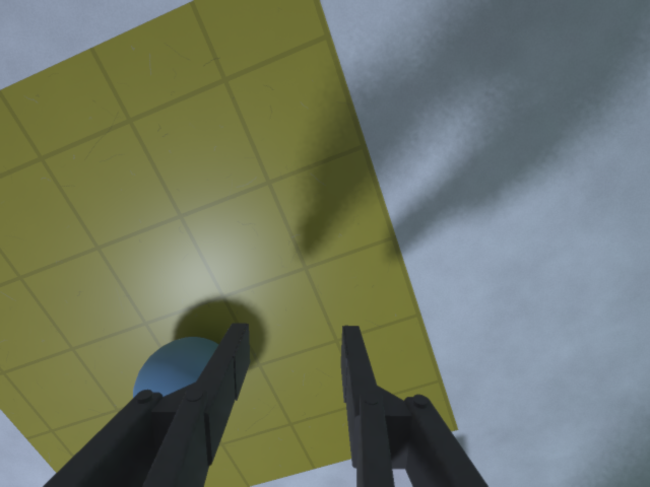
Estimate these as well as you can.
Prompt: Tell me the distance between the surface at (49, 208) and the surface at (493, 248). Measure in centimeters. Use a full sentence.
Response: The surface at (49, 208) and the surface at (493, 248) are 25.7 cm apart.

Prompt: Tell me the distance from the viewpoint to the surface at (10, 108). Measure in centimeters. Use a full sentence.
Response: From the lens, the surface at (10, 108) is about 17.7 cm away.

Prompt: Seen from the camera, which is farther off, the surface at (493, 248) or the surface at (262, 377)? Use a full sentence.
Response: Checking the surface at (493, 248) against the surface at (262, 377), the farther from the camera turns out to be the surface at (262, 377).

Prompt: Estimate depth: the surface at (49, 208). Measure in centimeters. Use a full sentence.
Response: Looking through the camera, the surface at (49, 208) is about 19.5 cm away.

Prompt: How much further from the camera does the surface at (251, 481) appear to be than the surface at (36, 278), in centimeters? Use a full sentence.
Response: From the viewpoint, the surface at (251, 481) is farther than the surface at (36, 278) by approximately 5.7 cm.

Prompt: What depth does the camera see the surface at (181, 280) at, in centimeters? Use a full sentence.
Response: The surface at (181, 280) has a depth from the camera of 21.0 cm.

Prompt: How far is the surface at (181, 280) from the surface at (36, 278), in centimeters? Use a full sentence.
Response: From the surface at (181, 280) to the surface at (36, 278) it is 8.8 cm.

